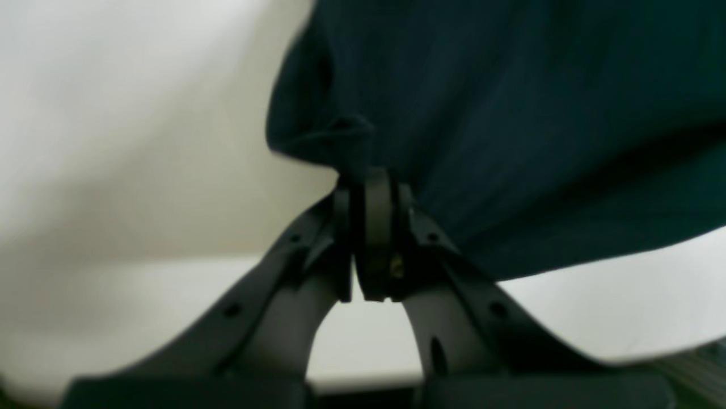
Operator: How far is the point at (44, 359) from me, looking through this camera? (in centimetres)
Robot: Roughly 24.4 centimetres from the viewpoint.
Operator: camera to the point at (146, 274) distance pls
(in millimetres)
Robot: It's about 239 millimetres away.
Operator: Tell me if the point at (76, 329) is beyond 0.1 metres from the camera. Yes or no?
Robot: yes
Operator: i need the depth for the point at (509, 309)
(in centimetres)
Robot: I'd estimate 6.2 centimetres.
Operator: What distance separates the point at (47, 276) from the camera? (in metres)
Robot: Its depth is about 0.242 metres.
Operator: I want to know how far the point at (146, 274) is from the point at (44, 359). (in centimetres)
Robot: Approximately 11.4 centimetres.
